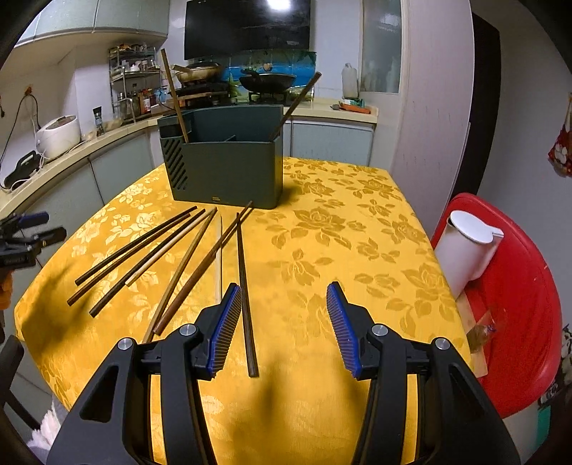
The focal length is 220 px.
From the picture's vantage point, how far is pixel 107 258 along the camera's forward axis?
0.251m

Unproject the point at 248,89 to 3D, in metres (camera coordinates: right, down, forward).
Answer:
(-0.199, -0.806, 1.017)

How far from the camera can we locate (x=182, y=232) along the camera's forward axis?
303 millimetres

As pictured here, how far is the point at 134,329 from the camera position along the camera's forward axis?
176 millimetres

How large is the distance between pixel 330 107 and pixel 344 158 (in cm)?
35.3

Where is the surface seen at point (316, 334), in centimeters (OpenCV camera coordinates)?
(3.0, 9.3, 19.0)

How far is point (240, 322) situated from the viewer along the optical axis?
0.653ft

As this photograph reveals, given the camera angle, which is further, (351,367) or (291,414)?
(291,414)

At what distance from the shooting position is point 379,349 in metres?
0.068

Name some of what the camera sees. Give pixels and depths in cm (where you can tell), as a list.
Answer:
- white jug [464, 247]: 37.3 cm
- dark green holder [228, 168]: 32.9 cm
- red stool [518, 322]
- single dark chopstick [246, 297]
- yellow tabletop [358, 222]: 33.7 cm

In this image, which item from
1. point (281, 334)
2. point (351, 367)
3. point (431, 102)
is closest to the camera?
point (351, 367)

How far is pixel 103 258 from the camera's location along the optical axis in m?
0.256

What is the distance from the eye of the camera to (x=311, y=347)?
179 mm

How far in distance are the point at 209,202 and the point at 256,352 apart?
0.936 feet

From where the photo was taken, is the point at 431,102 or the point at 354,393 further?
the point at 431,102

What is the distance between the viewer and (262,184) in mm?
336

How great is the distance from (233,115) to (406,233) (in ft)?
1.111

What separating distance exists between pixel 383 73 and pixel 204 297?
3.621ft
